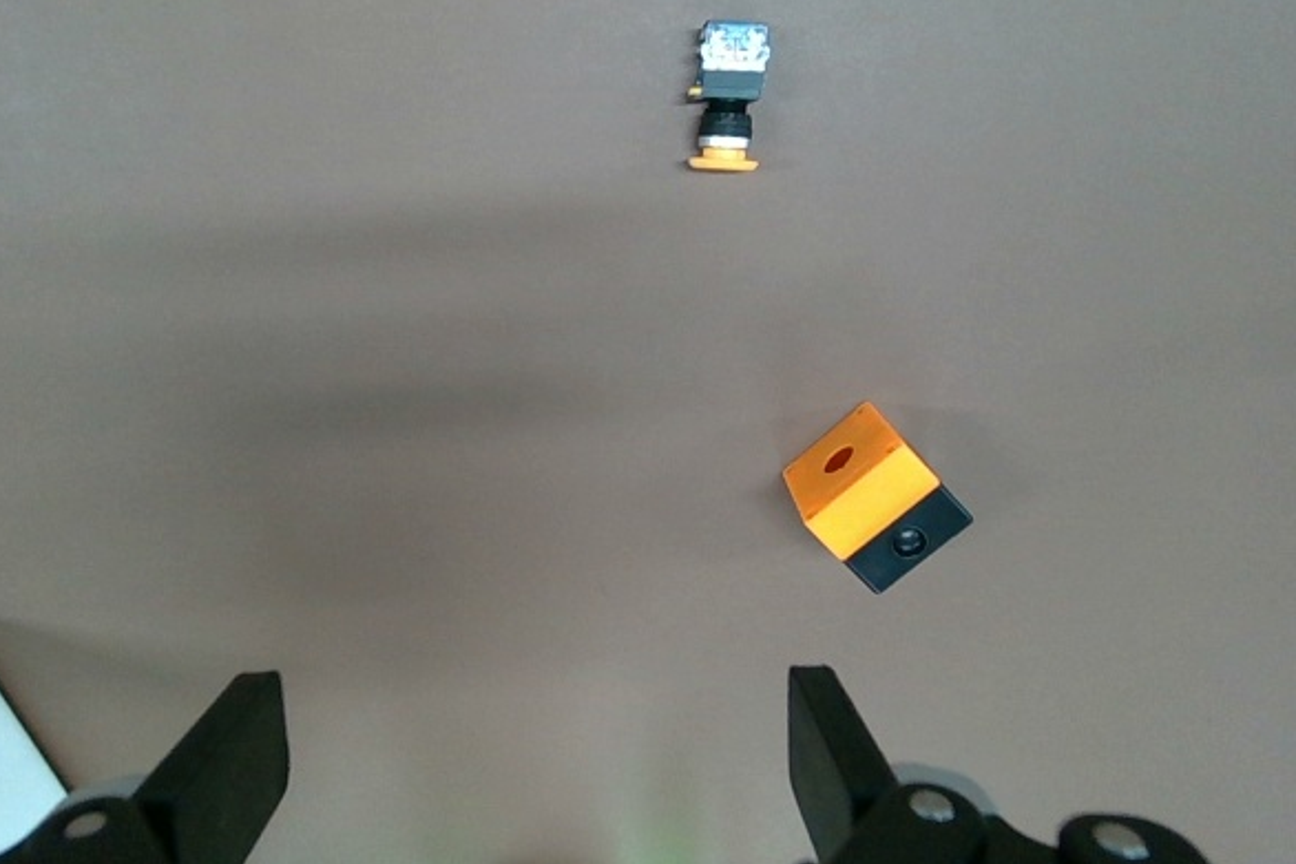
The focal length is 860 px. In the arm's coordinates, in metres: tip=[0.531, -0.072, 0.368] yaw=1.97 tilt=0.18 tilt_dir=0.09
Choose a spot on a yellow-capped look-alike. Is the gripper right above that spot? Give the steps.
Yellow-capped look-alike: pixel (724, 107)
Going straight down, the gripper lands at: (602, 298)
Error right in the picture ≈ 0.068 m
Error up in the picture ≈ 0.111 m
Picture right, in the arm's axes = (cos(yaw), sin(yaw)) = (cos(1.97), sin(1.97)) = (-0.389, 0.921)
Picture up, in the arm's axes = (-sin(yaw), cos(yaw)) = (-0.921, -0.389)
Move = error right × picture right + error up × picture up = 0.068 × (-0.389, 0.921) + 0.111 × (-0.921, -0.389) = (-0.129, 0.019) m
New position = tip + move = (0.531, -0.072) + (-0.129, 0.019) = (0.402, -0.053) m
Distance to move = √((-0.129)² + 0.019²) = 0.130 m
Lined up (within 0.02 m)? 0.130 ≥ 0.02, so no
